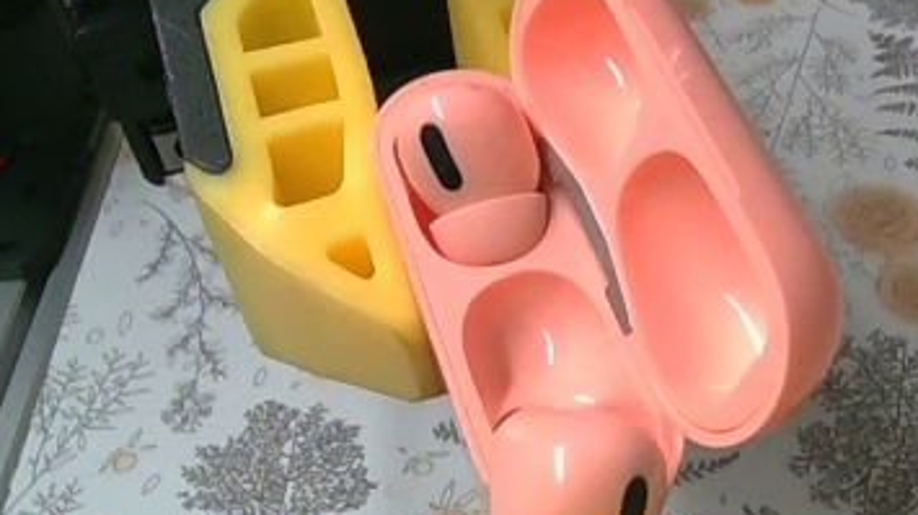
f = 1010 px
Is the pink earbud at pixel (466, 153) less wide than 30 mm? yep
Picture-wise, does getting the pink earbud to the case at pixel (621, 317) require moving it down or up? down
Which horizontal direction does the case at pixel (621, 317) take toward the pink earbud in this image, right or left? left
